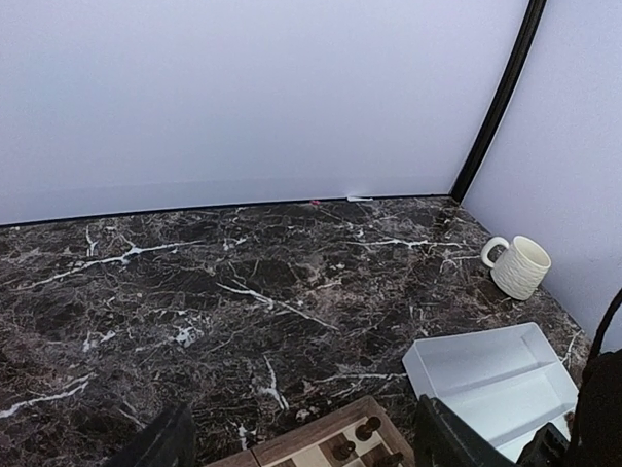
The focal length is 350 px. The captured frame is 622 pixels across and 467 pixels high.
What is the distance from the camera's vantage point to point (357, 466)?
280 millimetres

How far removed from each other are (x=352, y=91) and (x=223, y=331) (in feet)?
1.493

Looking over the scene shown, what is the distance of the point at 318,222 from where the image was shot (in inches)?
24.79

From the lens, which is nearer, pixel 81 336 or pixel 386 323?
pixel 81 336

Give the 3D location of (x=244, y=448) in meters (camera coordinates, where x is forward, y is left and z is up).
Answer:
(0.293, 0.063, -0.208)

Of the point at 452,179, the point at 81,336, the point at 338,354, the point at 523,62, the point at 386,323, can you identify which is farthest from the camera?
the point at 452,179

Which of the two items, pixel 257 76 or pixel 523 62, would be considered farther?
pixel 523 62

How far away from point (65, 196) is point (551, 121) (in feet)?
3.274

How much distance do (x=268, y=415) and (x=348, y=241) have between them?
0.342 m

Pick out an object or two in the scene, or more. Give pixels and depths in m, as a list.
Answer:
- white mug (519, 265): 0.565 m
- dark marble table (182, 285): 0.437 m

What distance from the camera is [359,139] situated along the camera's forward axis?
2.210ft

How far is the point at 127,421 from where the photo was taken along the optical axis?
0.917 feet

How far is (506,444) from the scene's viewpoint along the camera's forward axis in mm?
341

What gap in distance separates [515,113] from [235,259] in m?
0.748

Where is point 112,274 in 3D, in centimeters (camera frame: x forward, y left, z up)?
(41.8, 26.4, -5.4)

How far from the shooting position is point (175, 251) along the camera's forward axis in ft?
1.582

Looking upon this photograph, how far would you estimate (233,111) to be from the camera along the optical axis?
525 mm

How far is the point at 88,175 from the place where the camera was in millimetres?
472
